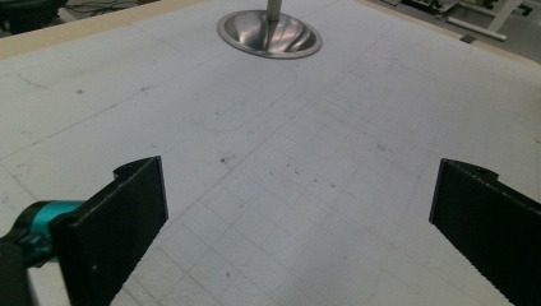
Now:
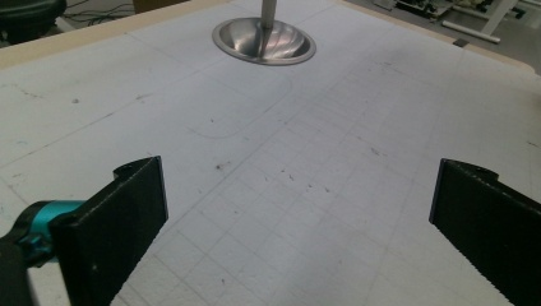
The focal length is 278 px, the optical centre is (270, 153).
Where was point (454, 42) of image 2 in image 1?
[462, 38]
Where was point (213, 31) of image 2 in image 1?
[218, 23]
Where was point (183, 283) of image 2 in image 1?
[187, 276]
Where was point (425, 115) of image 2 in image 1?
[431, 111]
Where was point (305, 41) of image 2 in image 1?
[311, 35]
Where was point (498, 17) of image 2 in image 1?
[504, 14]
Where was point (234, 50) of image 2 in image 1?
[238, 42]
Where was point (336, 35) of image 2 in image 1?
[342, 29]
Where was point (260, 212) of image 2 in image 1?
[265, 206]
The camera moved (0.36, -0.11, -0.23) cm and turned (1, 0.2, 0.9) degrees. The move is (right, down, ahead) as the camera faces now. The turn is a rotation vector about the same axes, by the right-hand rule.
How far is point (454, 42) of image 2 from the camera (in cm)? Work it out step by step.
Match in image 1: (462, 38)
Lens distortion: small
With the camera's turn undone = (462, 38) rotated by (-1, -0.2, -0.9) degrees = (457, 41)
Parallax in x = 457 - 454 = 3 px, too small to triangulate
Estimated depth ~ 53.1 cm
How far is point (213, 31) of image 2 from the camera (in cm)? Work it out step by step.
Match in image 1: (218, 23)
Lens distortion: small
With the camera's turn undone = (218, 23) rotated by (-1, -0.2, -0.9) degrees = (215, 30)
Parallax in x = 215 - 213 = 2 px, too small to triangulate
Estimated depth ~ 39.1 cm
